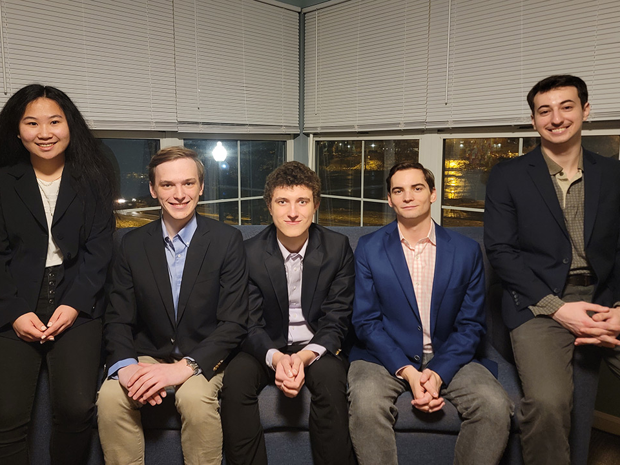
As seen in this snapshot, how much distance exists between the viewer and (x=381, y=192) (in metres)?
3.56

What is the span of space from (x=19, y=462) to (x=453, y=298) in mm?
1742

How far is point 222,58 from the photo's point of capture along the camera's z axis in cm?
334

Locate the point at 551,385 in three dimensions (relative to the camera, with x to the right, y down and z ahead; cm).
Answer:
(85, 54, 180)

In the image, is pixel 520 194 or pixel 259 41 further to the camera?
pixel 259 41

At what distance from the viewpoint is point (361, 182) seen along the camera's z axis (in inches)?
144

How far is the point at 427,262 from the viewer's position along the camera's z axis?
2.09m

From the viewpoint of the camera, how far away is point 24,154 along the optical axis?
2076 millimetres

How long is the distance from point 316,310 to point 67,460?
3.55 feet

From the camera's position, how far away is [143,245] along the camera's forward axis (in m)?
2.03

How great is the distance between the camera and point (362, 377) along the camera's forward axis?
1.92 meters

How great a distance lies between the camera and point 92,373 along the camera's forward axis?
193 centimetres

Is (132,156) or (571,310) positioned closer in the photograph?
(571,310)

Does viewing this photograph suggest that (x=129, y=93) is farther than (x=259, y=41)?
No

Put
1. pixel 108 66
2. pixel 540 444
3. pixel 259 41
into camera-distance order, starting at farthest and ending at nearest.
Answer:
pixel 259 41 > pixel 108 66 > pixel 540 444

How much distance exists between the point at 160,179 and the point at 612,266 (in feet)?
5.90

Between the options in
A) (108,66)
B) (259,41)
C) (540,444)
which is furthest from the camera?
(259,41)

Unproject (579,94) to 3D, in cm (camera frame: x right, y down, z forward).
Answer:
(102, -52, 193)

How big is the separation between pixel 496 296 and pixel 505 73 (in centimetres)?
126

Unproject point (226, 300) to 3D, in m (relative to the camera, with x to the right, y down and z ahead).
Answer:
(-0.33, 0.27, 2.02)

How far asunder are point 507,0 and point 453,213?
121 cm

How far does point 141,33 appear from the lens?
2913 millimetres

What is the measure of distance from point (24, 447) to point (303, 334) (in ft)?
3.68
